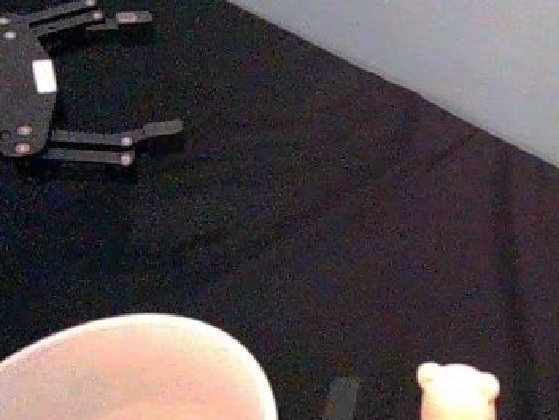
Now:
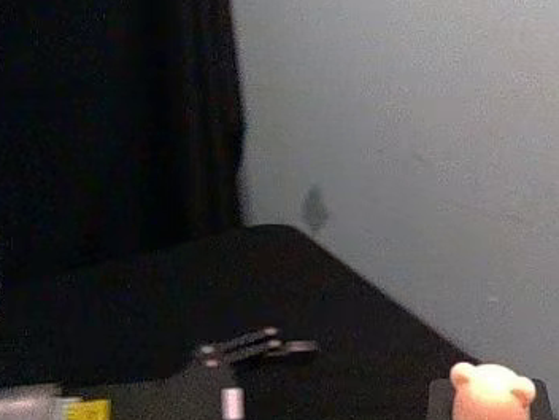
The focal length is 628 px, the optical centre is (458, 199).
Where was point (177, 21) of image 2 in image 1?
out of view
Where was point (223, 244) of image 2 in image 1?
out of view
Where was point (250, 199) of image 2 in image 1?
out of view
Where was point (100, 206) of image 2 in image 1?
out of view
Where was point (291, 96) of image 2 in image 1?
out of view
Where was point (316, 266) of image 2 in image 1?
[187, 0]
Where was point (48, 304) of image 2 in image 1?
out of view
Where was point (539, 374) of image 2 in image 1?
[441, 74]
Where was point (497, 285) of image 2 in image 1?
out of view
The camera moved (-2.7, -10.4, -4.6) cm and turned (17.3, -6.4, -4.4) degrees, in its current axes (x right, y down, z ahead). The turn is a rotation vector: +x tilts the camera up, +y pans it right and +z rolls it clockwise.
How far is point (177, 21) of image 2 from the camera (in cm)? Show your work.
In image 1: out of view, so can't triangulate
Estimated depth ≈ 86.0 cm
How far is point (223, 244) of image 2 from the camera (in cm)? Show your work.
In image 1: out of view, so can't triangulate
Estimated depth ≈ 82.5 cm
